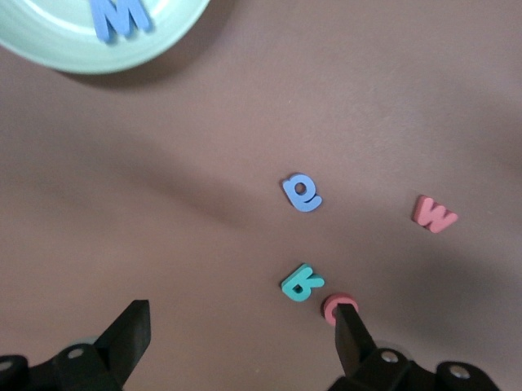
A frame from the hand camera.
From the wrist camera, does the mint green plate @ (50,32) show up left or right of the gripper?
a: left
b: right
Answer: a
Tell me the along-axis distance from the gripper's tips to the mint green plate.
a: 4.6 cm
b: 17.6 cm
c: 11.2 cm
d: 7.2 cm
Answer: d
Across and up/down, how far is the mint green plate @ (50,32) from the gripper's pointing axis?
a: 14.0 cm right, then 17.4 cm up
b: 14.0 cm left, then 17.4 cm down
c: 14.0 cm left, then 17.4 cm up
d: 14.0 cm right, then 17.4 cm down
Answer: c
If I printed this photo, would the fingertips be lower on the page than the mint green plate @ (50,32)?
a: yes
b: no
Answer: a
